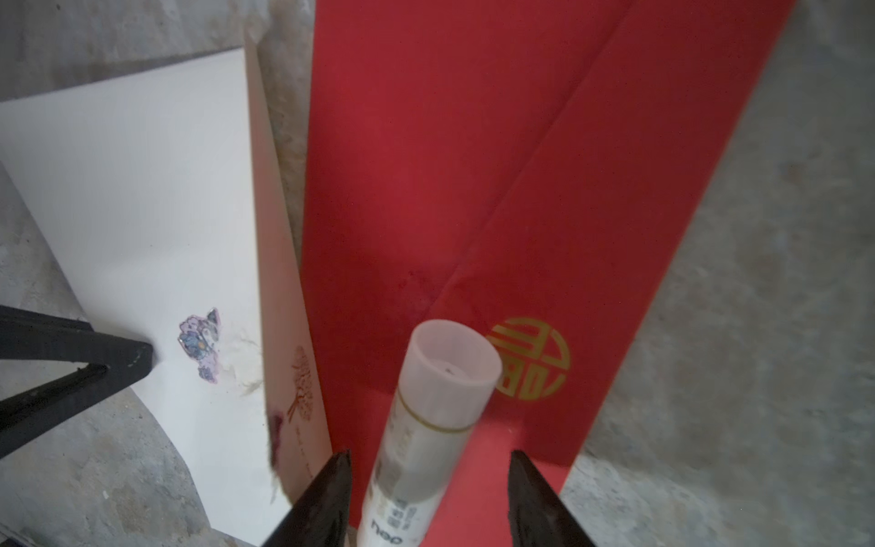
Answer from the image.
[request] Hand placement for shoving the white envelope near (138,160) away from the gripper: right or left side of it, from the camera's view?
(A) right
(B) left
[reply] A
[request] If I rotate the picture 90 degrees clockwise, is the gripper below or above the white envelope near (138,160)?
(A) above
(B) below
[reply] B
